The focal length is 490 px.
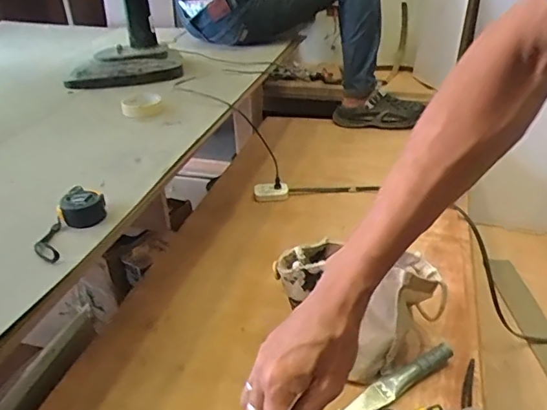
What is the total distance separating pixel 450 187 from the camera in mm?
391

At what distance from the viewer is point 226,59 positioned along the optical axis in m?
1.304

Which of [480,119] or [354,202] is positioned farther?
[354,202]

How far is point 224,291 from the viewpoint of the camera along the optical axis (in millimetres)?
909

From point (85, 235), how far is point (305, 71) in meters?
1.621

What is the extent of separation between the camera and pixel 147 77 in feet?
3.721

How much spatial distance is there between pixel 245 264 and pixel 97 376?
34.5 centimetres

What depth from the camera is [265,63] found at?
1.297m

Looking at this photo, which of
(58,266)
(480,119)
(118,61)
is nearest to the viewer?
(480,119)

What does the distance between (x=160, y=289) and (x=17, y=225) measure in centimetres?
31.0

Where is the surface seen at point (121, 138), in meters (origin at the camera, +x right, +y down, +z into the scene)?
(-0.269, -0.117, 0.866)

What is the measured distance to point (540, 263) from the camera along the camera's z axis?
59.19 inches

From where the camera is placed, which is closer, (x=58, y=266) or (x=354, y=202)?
(x=58, y=266)

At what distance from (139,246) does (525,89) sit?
0.993m

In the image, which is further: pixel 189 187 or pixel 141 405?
pixel 189 187

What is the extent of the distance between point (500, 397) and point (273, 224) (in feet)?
2.202

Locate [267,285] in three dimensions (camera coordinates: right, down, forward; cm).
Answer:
(-1.1, 14.9, 90.5)

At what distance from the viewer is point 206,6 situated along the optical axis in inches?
53.23

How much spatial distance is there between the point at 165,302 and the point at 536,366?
93.9 cm

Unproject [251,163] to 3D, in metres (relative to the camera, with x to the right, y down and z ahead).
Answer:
(-0.059, -0.111, 1.322)

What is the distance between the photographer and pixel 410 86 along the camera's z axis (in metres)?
1.900

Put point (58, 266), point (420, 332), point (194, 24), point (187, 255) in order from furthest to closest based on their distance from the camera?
1. point (194, 24)
2. point (187, 255)
3. point (420, 332)
4. point (58, 266)

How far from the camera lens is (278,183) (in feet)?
4.014
